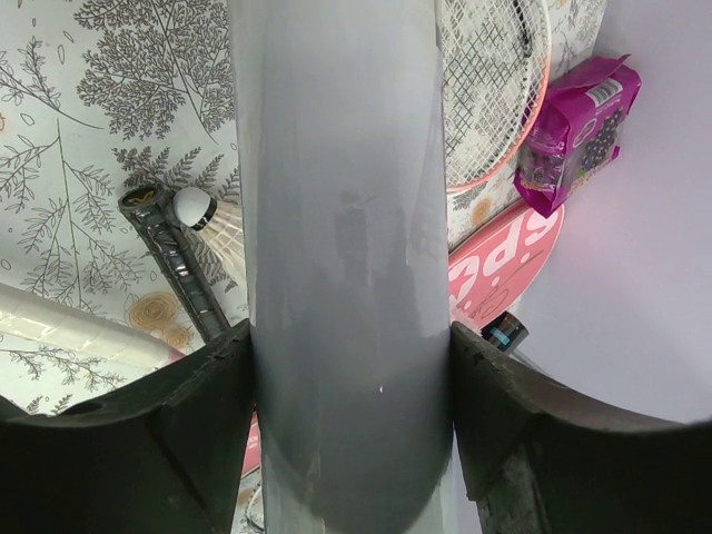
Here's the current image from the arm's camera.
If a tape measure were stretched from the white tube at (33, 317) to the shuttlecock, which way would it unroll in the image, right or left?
right

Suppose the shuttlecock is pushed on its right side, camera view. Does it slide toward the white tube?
yes

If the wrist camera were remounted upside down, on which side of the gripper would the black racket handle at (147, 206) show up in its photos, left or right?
right

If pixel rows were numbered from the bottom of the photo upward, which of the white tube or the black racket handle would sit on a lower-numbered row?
the white tube

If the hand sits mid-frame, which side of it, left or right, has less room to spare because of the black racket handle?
left

